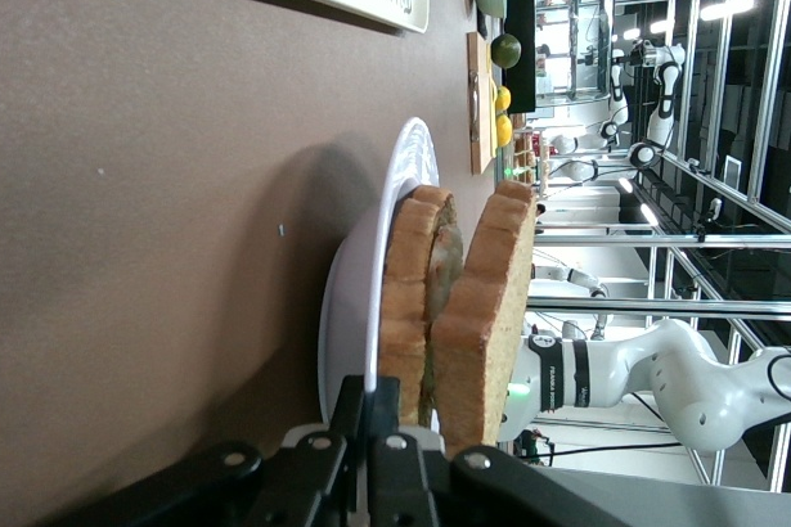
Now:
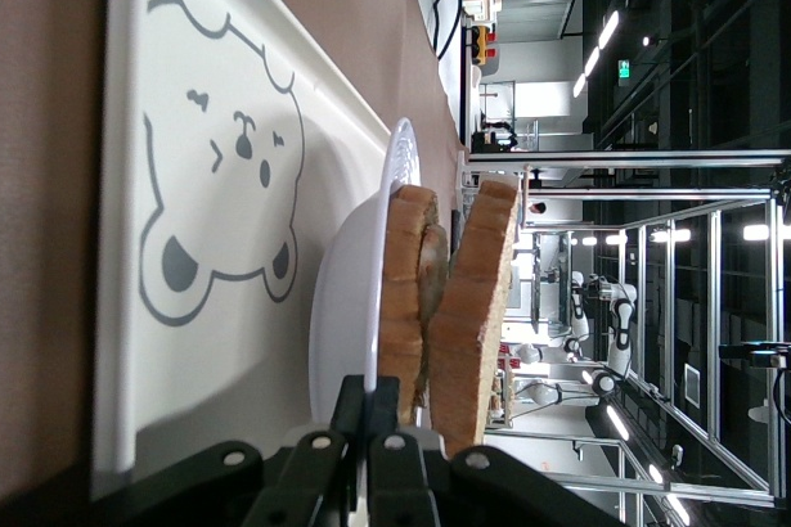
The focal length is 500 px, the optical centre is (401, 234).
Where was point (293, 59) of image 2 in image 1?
out of view
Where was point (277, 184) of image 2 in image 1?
out of view
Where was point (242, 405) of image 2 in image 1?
out of view
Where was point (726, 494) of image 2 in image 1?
[760, 240]
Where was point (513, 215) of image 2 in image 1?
moved
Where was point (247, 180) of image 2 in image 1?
out of view
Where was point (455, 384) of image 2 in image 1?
moved
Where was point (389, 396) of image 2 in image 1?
on the gripper
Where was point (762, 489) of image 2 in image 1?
out of view
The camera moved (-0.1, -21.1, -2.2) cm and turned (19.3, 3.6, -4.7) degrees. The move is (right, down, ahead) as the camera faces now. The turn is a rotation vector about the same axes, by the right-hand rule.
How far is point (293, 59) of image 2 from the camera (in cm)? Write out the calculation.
Same point in image 1: out of view, so can't triangulate
Depth by eye ≈ 21.7 cm
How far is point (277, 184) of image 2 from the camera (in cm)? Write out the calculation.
Same point in image 1: out of view, so can't triangulate
Depth by eye ≈ 20.5 cm
